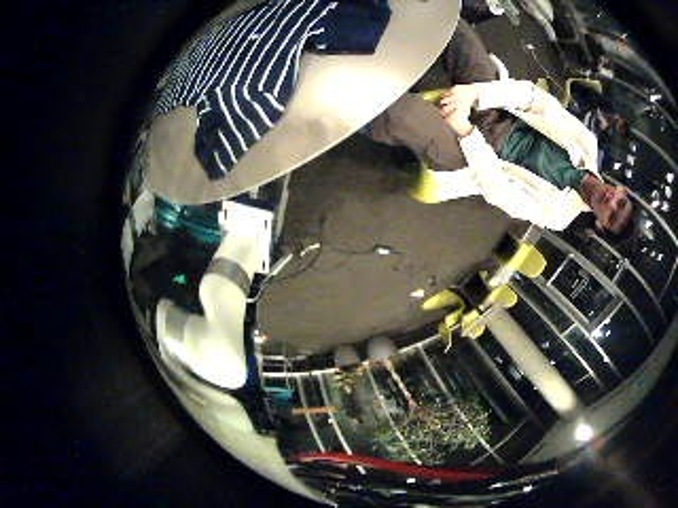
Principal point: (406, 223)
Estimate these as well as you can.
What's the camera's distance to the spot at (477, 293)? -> Approximately 2.70 m.
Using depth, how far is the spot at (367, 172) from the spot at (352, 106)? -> Approximately 0.83 m.
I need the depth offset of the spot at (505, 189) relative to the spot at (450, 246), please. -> Approximately -1.34 m.
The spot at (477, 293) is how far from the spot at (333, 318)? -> Approximately 2.47 m.
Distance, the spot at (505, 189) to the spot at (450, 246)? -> Approximately 1.41 m.
